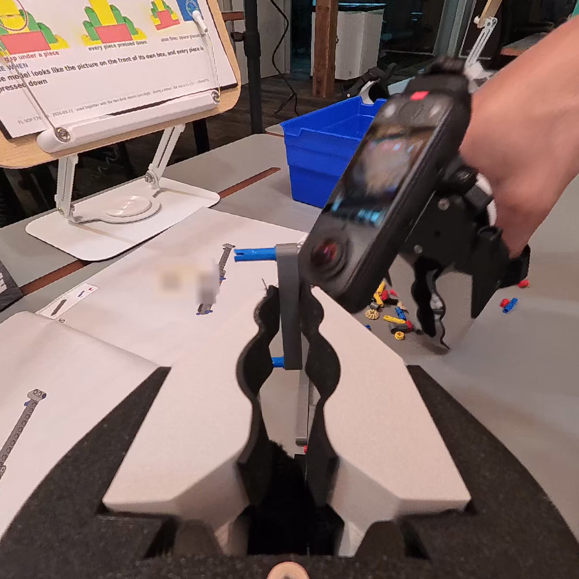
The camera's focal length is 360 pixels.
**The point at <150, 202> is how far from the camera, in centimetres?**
54.3 centimetres

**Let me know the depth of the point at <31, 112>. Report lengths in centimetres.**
34.2 centimetres

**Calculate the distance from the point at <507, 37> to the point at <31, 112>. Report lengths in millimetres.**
3428 millimetres

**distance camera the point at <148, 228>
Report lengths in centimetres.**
49.0 centimetres

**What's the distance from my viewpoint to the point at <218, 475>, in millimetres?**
64 millimetres

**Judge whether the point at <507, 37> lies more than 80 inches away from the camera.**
Yep

